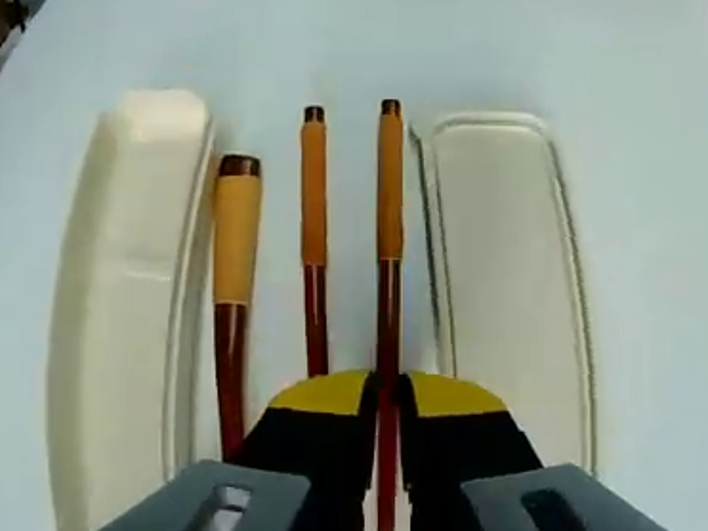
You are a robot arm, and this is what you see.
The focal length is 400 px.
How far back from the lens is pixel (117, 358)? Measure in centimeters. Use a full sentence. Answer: The camera is separated from pixel (117, 358) by 12.9cm.
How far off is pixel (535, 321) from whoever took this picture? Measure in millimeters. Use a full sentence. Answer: Seen from the camera, pixel (535, 321) lies at a depth of 128mm.
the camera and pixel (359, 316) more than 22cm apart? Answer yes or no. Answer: no
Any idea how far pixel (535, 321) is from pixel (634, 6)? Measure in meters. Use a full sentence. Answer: As the crow flies, pixel (535, 321) to pixel (634, 6) is 0.209m.
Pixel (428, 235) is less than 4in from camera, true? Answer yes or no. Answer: no
